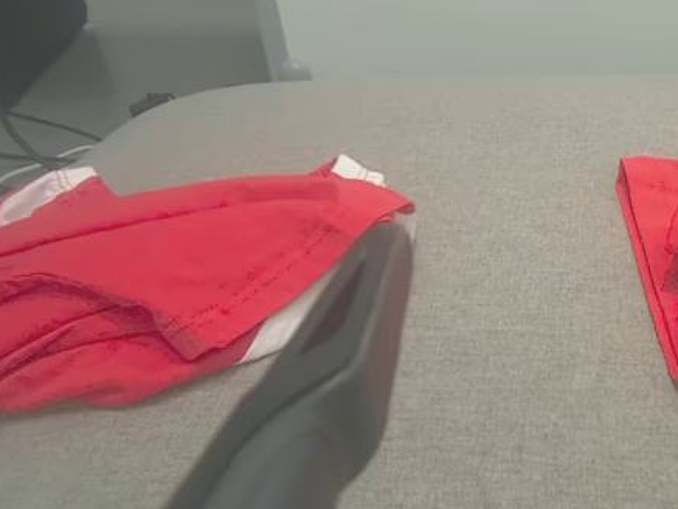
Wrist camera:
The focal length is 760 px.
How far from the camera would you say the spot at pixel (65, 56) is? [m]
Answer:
Around 1.885 meters.
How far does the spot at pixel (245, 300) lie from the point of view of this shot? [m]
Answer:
Its depth is about 0.340 meters.
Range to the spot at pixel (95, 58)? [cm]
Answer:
Roughly 186.6 centimeters.
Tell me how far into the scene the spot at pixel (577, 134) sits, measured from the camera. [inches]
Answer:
About 17.3 inches from the camera.
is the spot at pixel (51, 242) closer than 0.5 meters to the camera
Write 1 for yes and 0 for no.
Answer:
1
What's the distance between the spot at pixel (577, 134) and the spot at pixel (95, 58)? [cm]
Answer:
Just about 161.2 centimeters.
